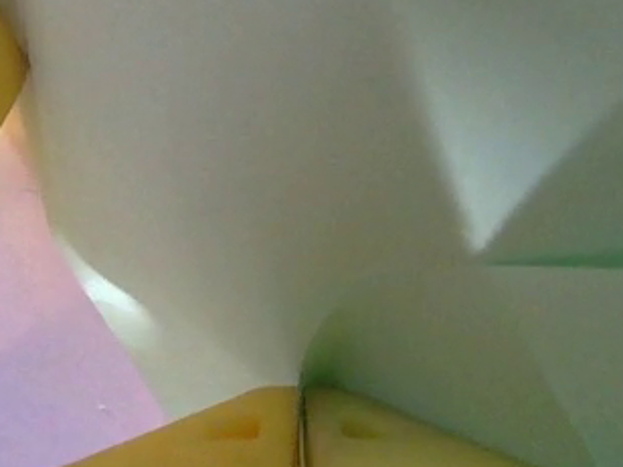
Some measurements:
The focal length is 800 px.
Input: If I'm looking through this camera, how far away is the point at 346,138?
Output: approx. 7 cm
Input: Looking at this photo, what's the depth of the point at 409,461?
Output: approx. 8 cm
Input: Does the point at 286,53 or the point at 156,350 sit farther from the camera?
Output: the point at 156,350
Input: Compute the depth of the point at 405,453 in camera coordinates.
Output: approx. 8 cm
